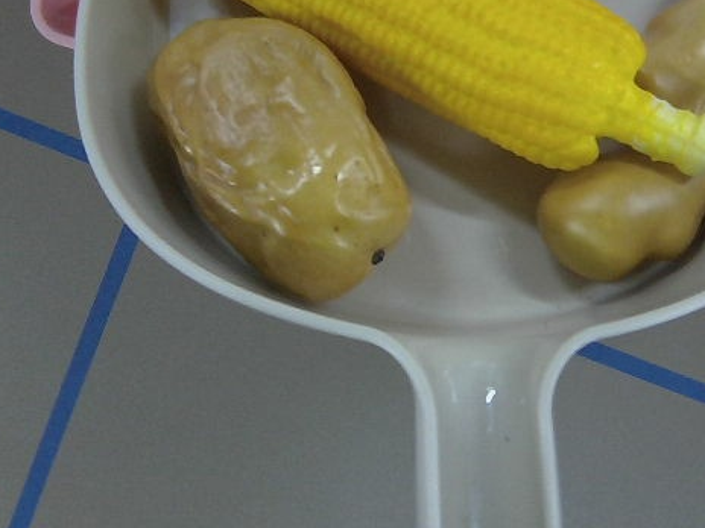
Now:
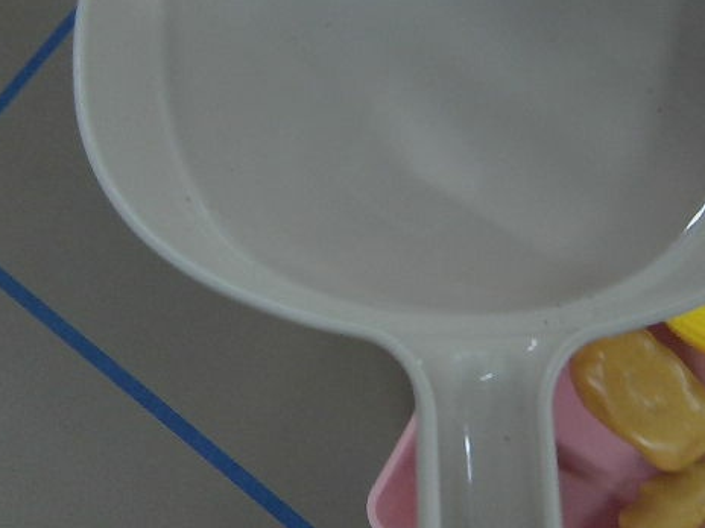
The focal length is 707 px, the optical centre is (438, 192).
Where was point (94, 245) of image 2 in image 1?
out of view
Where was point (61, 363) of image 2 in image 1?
out of view
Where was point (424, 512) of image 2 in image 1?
moved
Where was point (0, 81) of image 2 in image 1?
out of view
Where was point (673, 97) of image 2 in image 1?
out of view
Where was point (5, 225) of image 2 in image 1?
out of view
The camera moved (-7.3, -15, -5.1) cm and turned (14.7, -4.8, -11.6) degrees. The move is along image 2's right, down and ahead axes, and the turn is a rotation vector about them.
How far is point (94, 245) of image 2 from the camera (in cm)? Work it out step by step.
Same point in image 1: out of view, so can't triangulate
Estimated depth ≈ 45.9 cm
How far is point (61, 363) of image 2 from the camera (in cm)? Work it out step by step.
Same point in image 1: out of view, so can't triangulate
Estimated depth ≈ 44.4 cm
